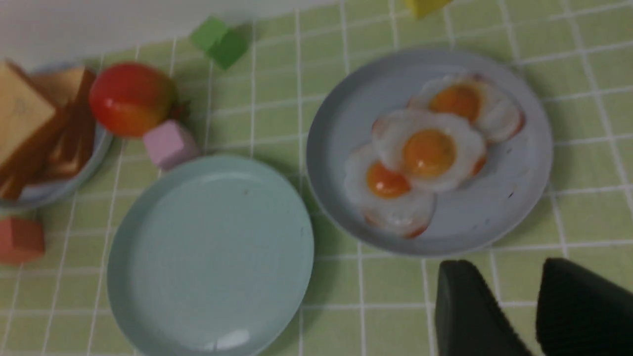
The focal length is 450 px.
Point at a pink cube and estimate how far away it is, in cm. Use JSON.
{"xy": [170, 142], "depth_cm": 39.9}
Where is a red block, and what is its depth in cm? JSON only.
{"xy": [21, 230], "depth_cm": 42.6}
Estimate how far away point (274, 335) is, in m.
0.335
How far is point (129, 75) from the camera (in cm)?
39.7
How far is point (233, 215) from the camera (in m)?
0.392
